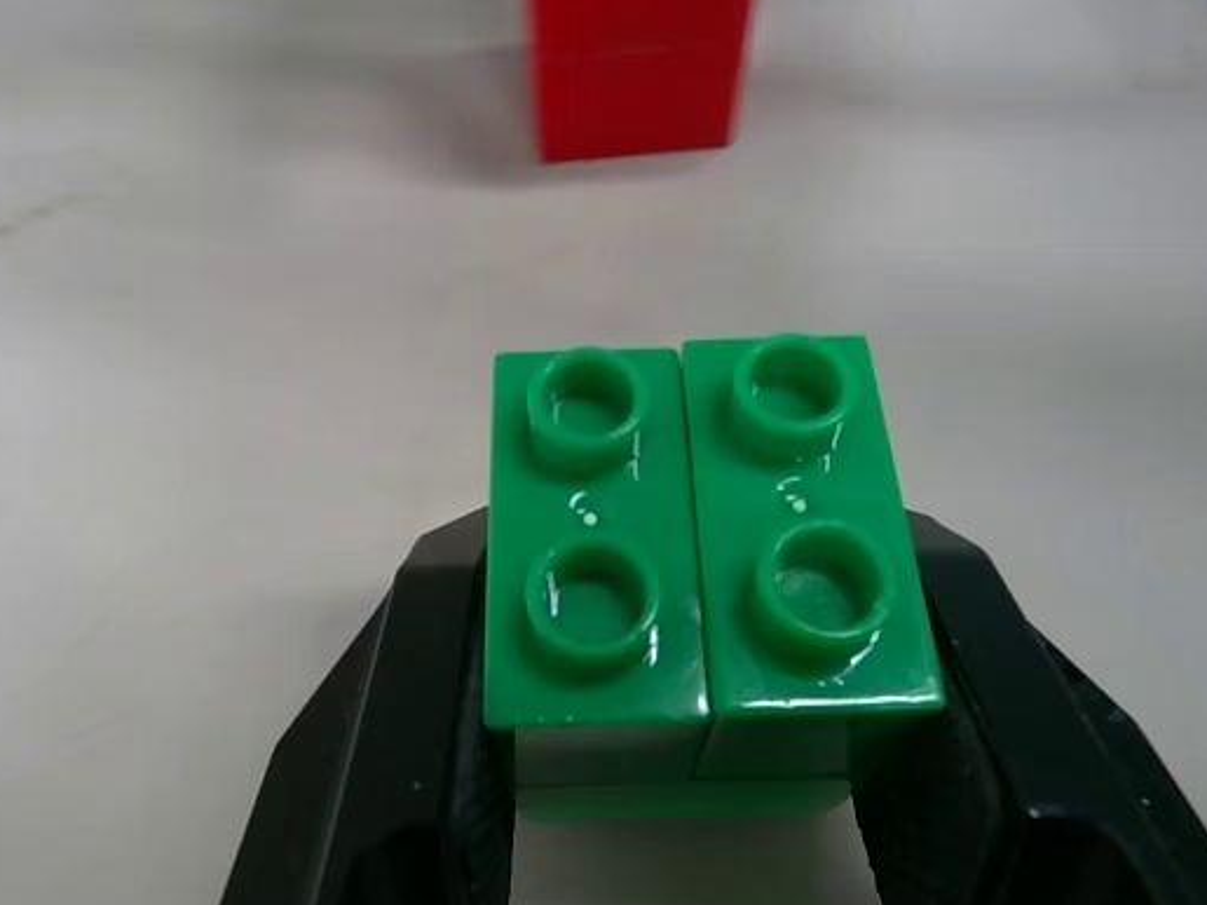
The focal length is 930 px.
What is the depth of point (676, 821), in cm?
8.9
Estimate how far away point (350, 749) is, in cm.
6.5
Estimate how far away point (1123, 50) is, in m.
0.163
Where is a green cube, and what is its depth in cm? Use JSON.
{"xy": [706, 554], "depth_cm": 7.1}
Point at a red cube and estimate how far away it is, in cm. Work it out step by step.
Location: (636, 38)
Edge pixels: (528, 41), (748, 41)
Size in pixels = 748 - 528 = 220 px
Physical size ≈ 3.1 cm
Depth = focal length × physical size / size in pixels = 930 × 3.1 / 220 = 13.1 cm
